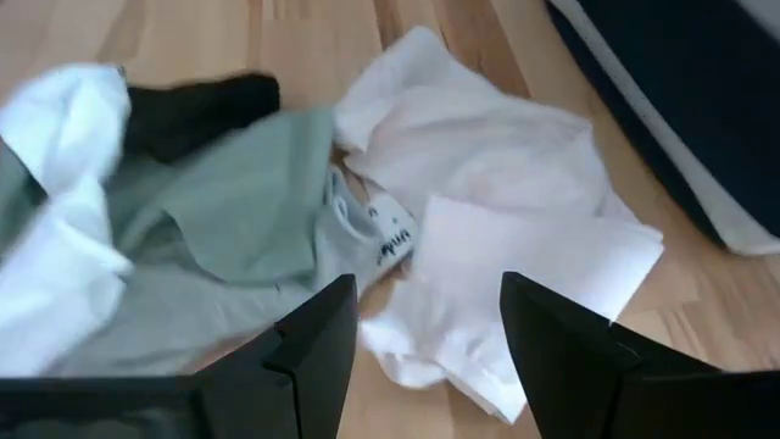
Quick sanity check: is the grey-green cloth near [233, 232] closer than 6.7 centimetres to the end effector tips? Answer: No
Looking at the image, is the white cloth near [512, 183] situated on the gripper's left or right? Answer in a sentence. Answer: To reach the white cloth near [512, 183], the hand has to go right.
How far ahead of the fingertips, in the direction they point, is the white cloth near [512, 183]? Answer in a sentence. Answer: The remaining forward travel before the fingers are even with the white cloth near [512, 183] is 0.102 metres.
